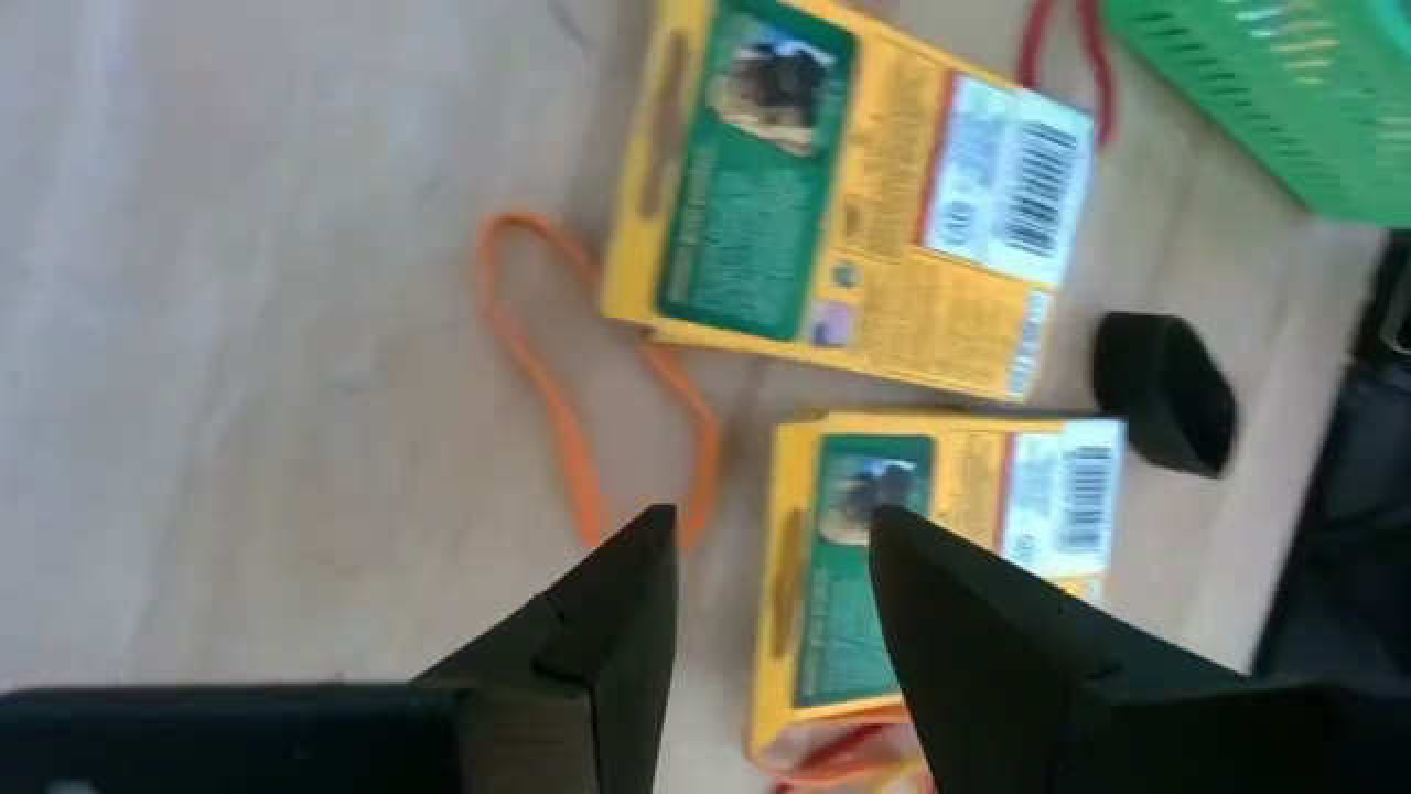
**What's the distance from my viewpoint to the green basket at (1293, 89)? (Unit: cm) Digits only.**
16.7

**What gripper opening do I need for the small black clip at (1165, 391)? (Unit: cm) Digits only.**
3.6

